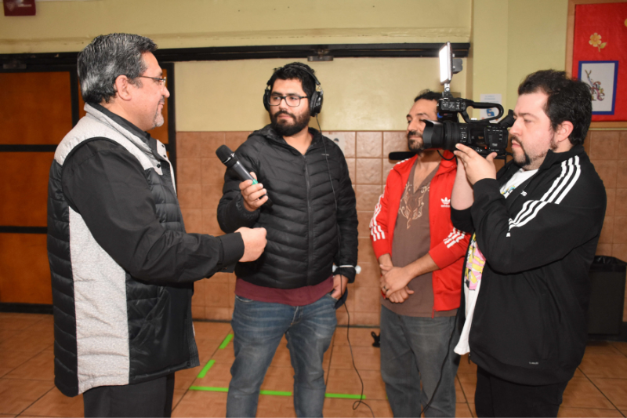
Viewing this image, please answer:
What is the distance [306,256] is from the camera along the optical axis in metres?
1.75

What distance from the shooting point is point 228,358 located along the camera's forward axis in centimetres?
296

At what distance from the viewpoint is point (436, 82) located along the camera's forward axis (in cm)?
330

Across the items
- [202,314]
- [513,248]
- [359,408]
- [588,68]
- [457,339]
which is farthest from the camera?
[202,314]

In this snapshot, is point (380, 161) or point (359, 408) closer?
point (359, 408)

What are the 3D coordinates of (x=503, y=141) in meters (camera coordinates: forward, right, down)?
(1.44, 0.68, -0.24)

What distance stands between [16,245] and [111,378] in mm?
3406

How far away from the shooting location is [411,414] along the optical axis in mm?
1926

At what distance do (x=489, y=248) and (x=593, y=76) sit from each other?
8.95 feet

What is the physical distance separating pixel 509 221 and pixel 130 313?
119 cm

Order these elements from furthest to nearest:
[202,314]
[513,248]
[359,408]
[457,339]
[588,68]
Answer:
1. [202,314]
2. [588,68]
3. [359,408]
4. [457,339]
5. [513,248]

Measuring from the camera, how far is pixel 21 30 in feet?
11.4

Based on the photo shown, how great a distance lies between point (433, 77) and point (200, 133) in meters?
2.05

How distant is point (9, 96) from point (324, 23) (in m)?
2.89

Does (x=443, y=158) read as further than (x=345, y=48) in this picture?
No

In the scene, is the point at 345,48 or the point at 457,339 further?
the point at 345,48

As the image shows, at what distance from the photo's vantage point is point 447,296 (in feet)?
5.85

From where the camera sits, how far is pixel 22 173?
3.66 m

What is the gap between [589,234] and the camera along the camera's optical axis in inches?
48.3

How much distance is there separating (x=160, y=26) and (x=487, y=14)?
2639mm

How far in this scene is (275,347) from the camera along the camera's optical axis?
1.77 metres

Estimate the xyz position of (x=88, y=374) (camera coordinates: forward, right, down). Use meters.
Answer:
(1.16, -0.65, 0.48)

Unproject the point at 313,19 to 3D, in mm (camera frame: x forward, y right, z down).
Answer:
(3283, 3, -1554)
